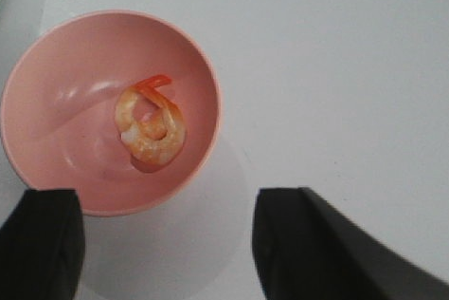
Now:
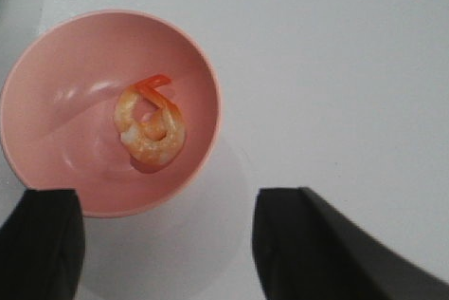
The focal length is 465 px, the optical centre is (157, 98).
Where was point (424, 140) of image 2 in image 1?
[424, 140]
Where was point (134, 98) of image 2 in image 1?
[134, 98]
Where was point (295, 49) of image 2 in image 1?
[294, 50]
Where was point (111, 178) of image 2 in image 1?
[111, 177]
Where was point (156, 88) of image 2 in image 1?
[157, 88]
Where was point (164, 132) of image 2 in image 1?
[164, 132]
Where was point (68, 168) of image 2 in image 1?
[69, 168]
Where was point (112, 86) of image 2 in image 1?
[112, 86]
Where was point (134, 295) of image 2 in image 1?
[135, 294]
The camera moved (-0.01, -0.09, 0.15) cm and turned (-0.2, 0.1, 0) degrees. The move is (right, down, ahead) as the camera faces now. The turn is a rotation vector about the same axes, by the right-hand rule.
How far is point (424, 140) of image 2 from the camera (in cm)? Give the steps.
Same point in image 1: (424, 140)
Lens distortion: small
Without the rotation = (424, 140) rotated by (0.2, -0.1, 0) degrees = (423, 138)
Shift in y = 138 − 140 = -2 px, too small to triangulate
Estimated depth ≈ 33.1 cm
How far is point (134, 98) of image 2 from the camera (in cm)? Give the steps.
Same point in image 1: (134, 98)
Lens distortion: small
Without the rotation = (134, 98) rotated by (0.2, -0.1, 0) degrees = (133, 96)
Shift in y = 96 − 98 = -2 px, too small to triangulate
Estimated depth ≈ 33.2 cm
